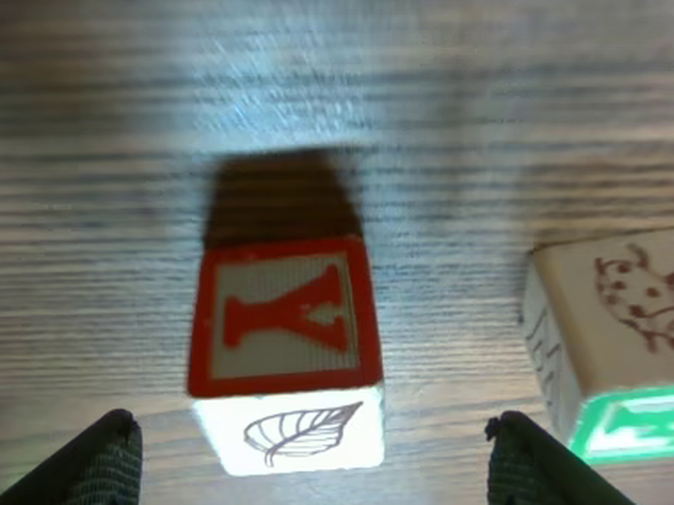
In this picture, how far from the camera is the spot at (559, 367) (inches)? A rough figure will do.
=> 4 in.
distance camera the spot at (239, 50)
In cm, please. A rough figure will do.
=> 7 cm.
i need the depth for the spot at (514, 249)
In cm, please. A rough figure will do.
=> 11 cm.
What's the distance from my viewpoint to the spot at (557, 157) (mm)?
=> 92 mm.
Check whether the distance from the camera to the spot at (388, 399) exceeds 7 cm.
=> Yes.
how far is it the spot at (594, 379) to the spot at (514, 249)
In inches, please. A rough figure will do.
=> 1 in.
